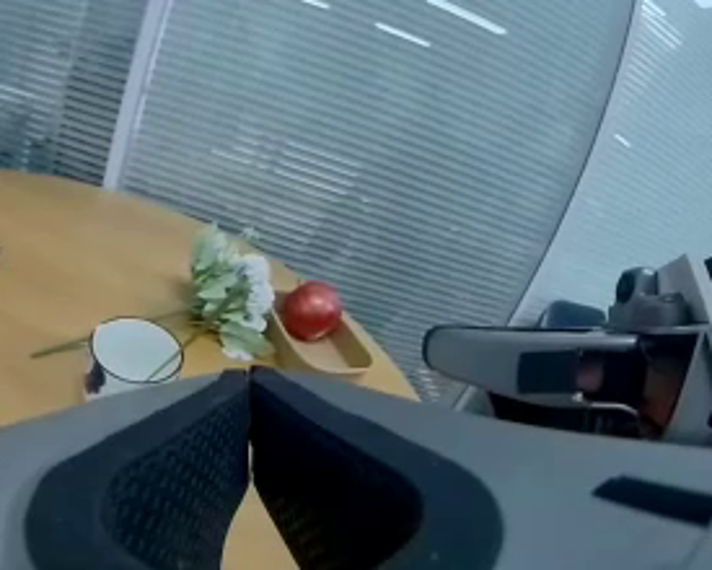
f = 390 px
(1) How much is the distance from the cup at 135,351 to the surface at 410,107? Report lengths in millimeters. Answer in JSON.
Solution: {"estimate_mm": 740}
